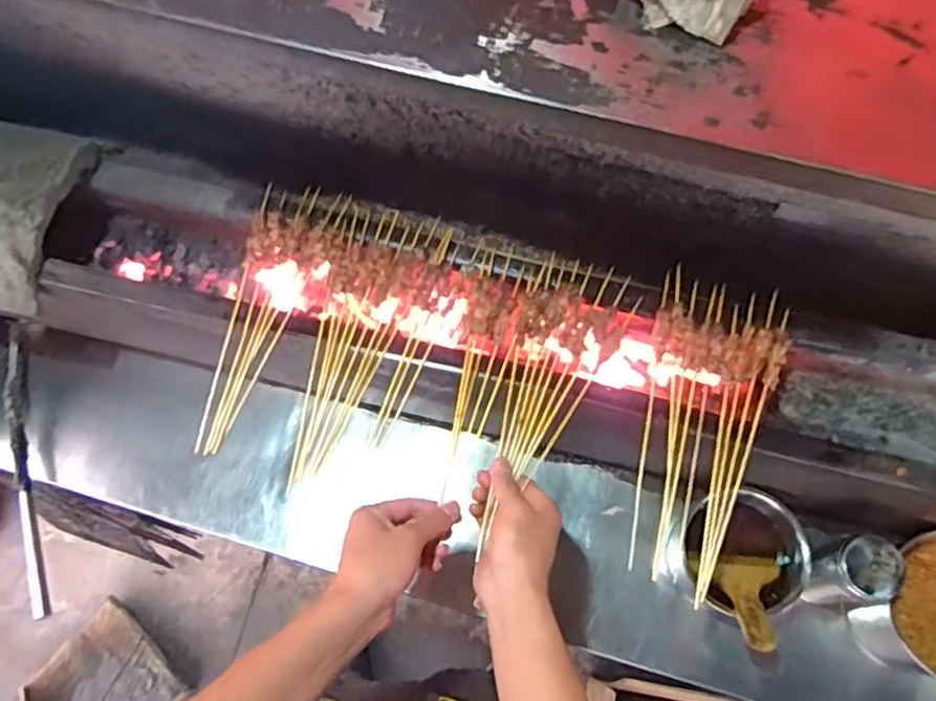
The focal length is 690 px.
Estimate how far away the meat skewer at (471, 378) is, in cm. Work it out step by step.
Edge pixels: (479, 263), (444, 497)
True span ≈ 23.3 cm
Span in the image = sqrt((479 - 444)^2 + (497 - 263)^2) = 237 px
Distance from the camera = focal length * true span / span in the image = 690 * 23.3 / 237 = 67.8 cm
